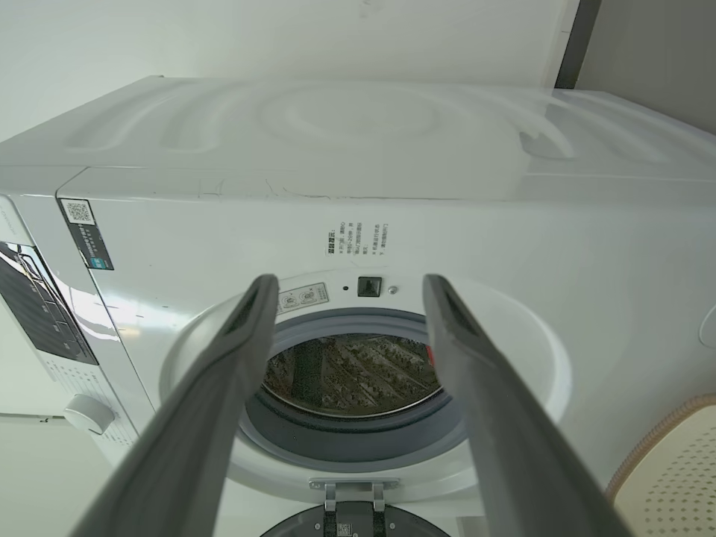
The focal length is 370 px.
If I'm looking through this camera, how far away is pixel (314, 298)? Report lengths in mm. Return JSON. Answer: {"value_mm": 355}
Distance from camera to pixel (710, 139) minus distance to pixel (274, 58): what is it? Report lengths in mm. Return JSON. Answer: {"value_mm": -258}
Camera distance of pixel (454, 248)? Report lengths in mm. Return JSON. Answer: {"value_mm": 303}
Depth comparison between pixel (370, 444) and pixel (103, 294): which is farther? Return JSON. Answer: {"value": "pixel (370, 444)"}
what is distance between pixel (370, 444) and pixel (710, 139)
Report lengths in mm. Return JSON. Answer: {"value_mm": 646}
